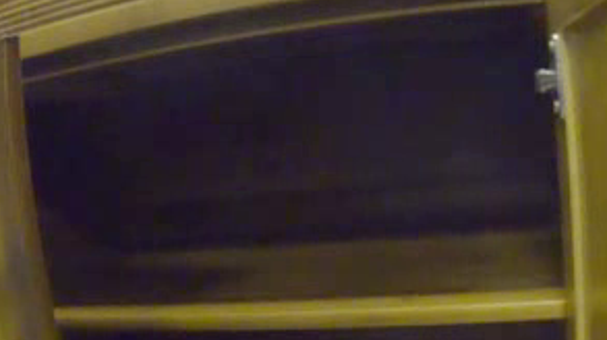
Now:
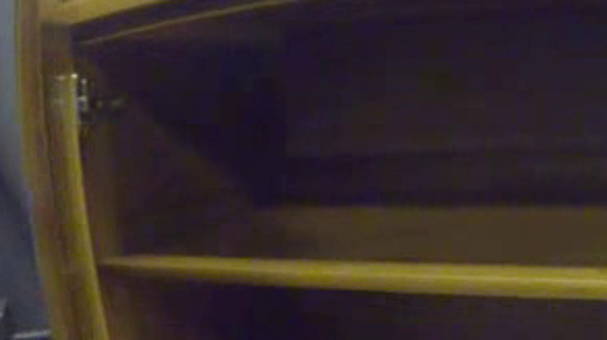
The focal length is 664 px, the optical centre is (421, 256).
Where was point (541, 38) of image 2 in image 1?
[358, 77]
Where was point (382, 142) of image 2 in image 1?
[215, 185]
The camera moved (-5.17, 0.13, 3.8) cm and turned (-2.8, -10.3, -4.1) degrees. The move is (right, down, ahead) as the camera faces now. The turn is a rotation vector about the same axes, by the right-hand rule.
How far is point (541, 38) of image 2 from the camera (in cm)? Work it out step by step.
Same point in image 1: (358, 77)
Lens distortion: too large to triangulate
Depth by eye ≈ 64.7 cm
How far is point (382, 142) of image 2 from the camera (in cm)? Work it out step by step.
Same point in image 1: (215, 185)
Lens distortion: too large to triangulate
Depth by eye ≈ 72.7 cm
